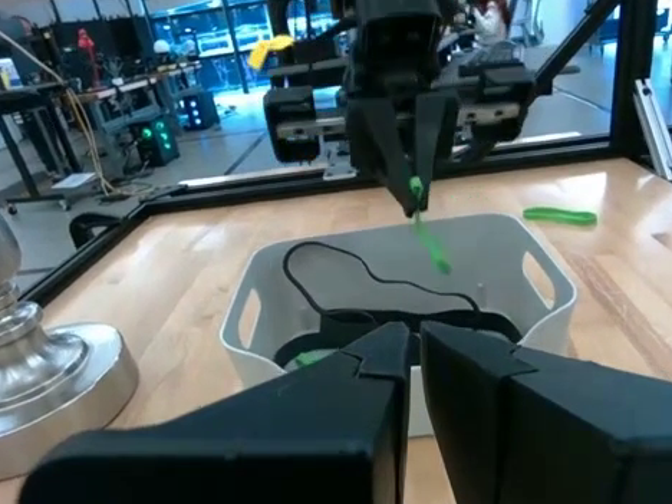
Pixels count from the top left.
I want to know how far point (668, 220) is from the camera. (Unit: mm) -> 443 millimeters
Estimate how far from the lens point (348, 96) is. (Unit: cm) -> 31.9 centimeters
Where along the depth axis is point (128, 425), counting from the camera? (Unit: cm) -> 32.2 centimeters
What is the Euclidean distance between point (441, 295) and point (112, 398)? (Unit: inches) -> 9.8 inches
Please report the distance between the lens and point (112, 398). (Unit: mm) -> 332 millimeters
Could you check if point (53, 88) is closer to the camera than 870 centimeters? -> yes
